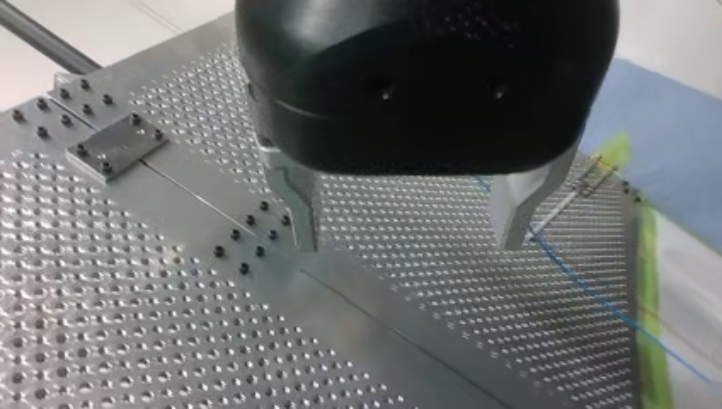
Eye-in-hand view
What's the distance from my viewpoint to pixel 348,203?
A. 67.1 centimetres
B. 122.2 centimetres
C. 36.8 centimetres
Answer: A
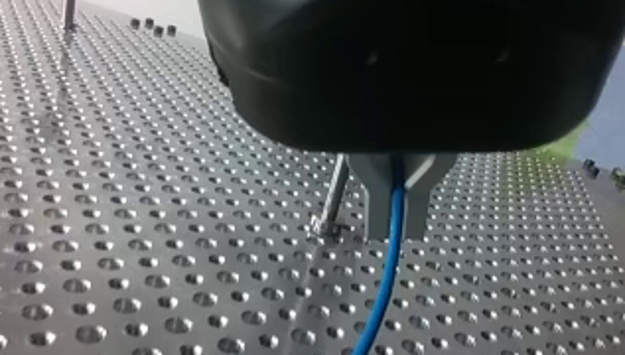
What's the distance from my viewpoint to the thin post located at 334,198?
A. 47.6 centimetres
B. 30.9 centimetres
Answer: B
